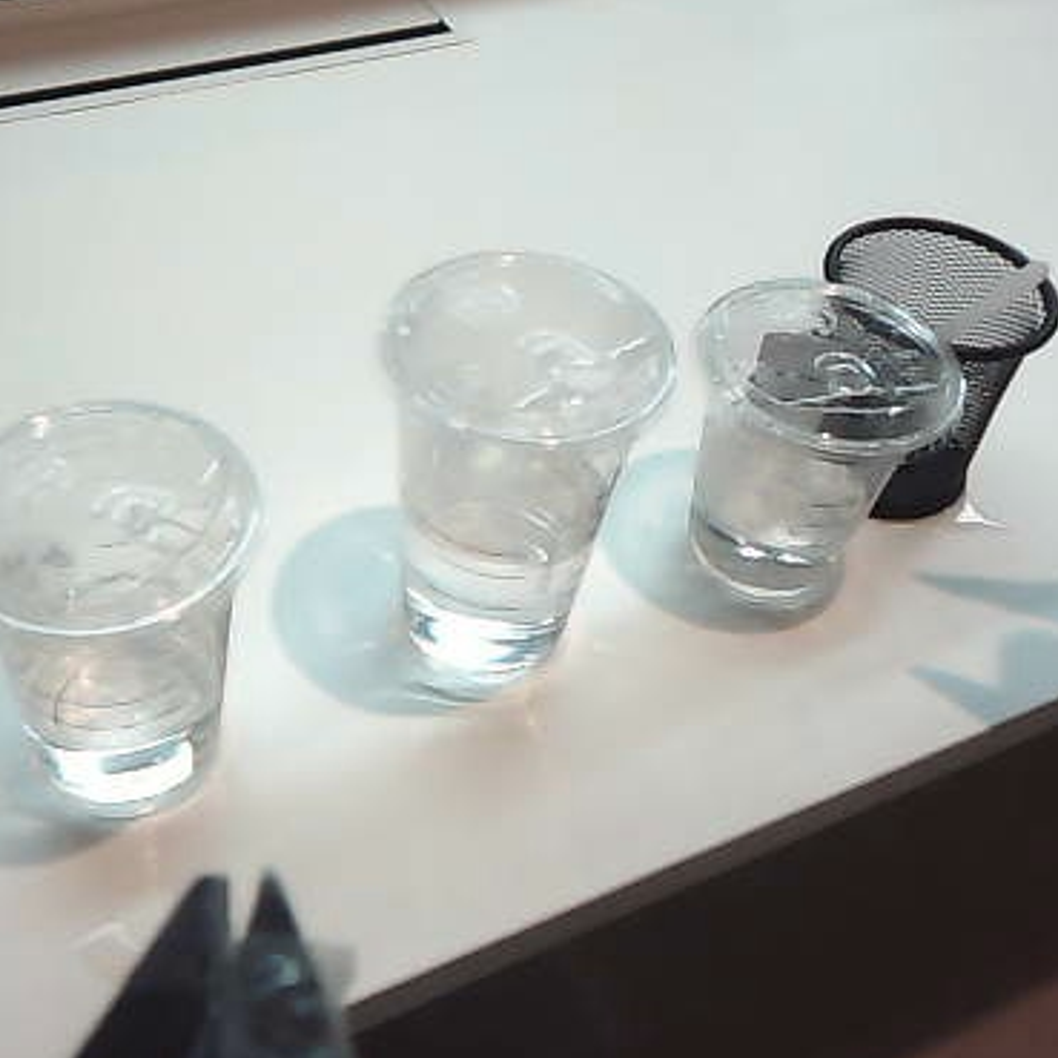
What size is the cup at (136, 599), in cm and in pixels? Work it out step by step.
Actual size: about 13.2 cm
Edge pixels: (43, 415), (213, 750)
Apparent size = sqrt((213 - 43)^2 + (750 - 415)^2) = 376 px
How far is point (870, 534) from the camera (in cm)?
56.3
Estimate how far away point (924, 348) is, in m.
0.480
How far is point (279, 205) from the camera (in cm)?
72.4
